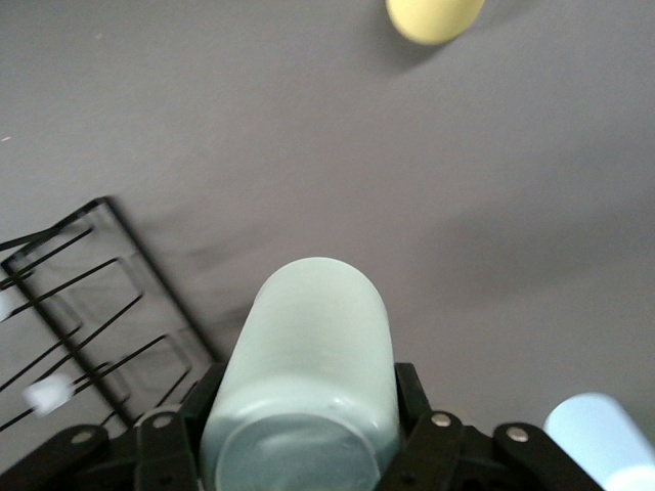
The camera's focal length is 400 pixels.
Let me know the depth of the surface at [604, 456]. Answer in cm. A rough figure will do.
The depth is 33 cm.

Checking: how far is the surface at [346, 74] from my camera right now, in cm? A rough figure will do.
Roughly 32 cm from the viewpoint.

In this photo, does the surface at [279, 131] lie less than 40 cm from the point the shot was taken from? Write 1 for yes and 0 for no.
1

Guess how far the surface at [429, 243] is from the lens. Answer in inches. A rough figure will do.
The camera is 14 in from the surface at [429, 243].

